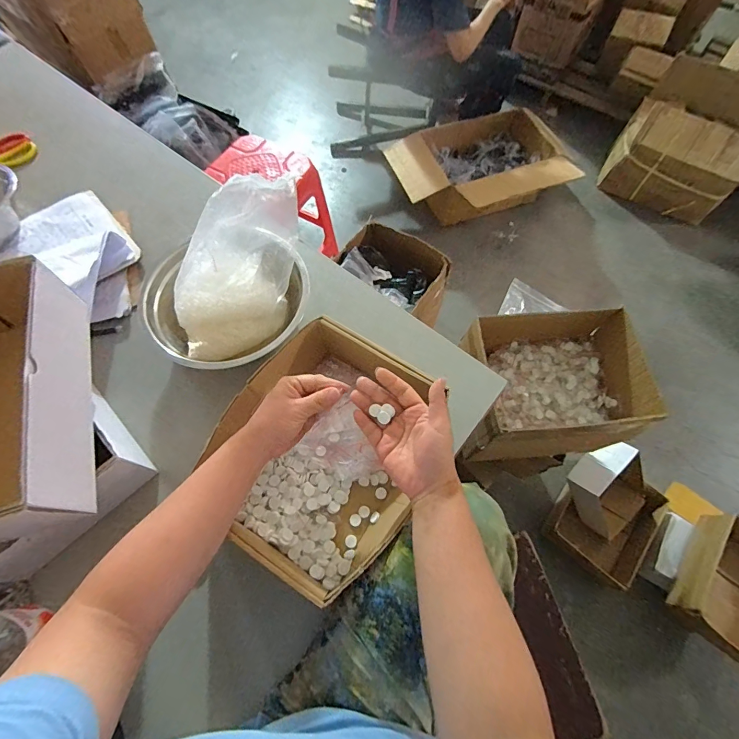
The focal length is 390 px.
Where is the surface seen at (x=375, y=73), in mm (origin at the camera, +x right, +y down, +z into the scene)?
(27, -1349, 1767)

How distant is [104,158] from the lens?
847 mm

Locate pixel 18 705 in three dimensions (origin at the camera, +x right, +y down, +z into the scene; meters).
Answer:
(-0.219, 0.209, 0.241)

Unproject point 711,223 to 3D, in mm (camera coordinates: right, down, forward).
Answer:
(1797, -766, 2041)

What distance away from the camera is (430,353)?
2.052 feet

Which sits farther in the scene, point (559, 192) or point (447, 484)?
point (559, 192)

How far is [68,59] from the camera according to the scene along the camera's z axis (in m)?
1.422

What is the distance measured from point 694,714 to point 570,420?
3.525 feet

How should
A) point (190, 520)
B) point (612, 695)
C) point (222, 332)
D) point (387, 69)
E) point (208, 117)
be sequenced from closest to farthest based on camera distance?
point (190, 520) < point (222, 332) < point (612, 695) < point (208, 117) < point (387, 69)

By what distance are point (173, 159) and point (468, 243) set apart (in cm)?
142.5

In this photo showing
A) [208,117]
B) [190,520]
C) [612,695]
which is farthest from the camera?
[208,117]

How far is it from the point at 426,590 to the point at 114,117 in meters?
1.142

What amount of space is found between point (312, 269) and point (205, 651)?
55.6cm

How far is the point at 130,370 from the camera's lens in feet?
2.034

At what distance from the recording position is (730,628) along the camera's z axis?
3.768 ft

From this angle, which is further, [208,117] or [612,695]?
[208,117]

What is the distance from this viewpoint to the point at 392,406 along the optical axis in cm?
44.7

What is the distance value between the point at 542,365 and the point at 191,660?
32.04 inches

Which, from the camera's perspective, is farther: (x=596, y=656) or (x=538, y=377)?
(x=596, y=656)

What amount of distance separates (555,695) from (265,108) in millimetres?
2978

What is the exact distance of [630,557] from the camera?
4.150ft

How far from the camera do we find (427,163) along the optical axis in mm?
1787

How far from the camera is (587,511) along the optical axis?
129.1 cm
